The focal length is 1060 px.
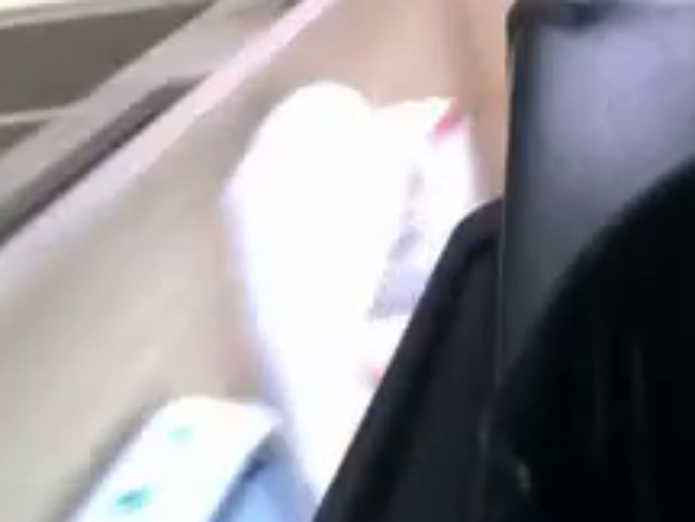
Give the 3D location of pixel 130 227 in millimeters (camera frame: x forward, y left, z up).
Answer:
(547, 100, 16)

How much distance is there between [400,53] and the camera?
0.881 metres

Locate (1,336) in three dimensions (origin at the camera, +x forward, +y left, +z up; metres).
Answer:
(0.465, 0.133, -0.031)

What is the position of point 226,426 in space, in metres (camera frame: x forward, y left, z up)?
(0.522, 0.053, -0.078)

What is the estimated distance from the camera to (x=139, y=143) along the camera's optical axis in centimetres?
57.8

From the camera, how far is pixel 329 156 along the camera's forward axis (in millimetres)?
619

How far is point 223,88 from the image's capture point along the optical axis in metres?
0.638

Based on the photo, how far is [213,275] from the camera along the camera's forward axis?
614mm

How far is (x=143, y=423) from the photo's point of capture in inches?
21.52

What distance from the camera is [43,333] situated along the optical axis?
1.602ft

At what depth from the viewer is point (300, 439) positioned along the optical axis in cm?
62.8

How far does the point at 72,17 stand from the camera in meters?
1.072
